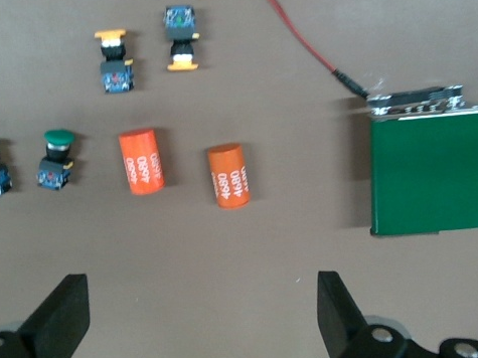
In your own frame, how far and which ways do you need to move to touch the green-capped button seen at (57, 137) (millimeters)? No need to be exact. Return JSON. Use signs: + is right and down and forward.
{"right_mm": -219, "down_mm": -27, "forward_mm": 356}
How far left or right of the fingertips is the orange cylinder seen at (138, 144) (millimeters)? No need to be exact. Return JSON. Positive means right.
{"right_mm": -107}
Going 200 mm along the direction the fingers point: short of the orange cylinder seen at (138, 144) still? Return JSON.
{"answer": true}
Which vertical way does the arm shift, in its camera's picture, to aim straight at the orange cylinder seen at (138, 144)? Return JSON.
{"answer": "up"}
